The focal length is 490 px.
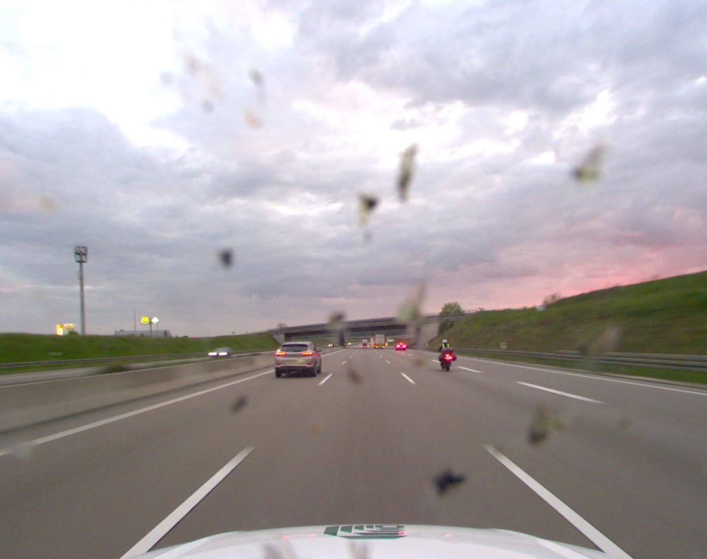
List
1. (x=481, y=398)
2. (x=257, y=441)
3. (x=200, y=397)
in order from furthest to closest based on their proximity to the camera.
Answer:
1. (x=200, y=397)
2. (x=481, y=398)
3. (x=257, y=441)

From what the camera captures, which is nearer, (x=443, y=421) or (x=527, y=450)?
(x=527, y=450)

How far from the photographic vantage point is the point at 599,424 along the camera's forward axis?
8.77 m

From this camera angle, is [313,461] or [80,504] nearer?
[80,504]

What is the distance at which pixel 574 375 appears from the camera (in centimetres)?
2154

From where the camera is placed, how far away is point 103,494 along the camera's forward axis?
5.09 m

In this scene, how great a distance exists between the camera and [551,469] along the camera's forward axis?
5691 mm

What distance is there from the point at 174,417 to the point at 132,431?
1.64 meters

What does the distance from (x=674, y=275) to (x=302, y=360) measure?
51007 millimetres

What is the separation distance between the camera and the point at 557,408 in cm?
1098

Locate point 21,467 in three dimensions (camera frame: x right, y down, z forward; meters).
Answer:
(-4.47, 2.49, 6.39)

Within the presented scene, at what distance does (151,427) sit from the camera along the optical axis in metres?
9.37

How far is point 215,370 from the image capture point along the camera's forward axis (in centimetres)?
2155

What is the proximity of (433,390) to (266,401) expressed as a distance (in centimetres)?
540

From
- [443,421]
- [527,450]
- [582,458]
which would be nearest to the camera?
[582,458]

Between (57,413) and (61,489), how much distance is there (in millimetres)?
5865

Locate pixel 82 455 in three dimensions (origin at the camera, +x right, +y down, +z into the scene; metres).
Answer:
(-3.99, 2.57, 7.02)

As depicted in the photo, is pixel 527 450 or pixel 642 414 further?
pixel 642 414

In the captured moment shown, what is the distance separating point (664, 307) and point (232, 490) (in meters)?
31.1

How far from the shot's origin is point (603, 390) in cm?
1475

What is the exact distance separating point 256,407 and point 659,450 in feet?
28.9

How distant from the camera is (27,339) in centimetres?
4763

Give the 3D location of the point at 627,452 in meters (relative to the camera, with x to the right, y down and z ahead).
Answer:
(3.79, 2.36, 6.51)
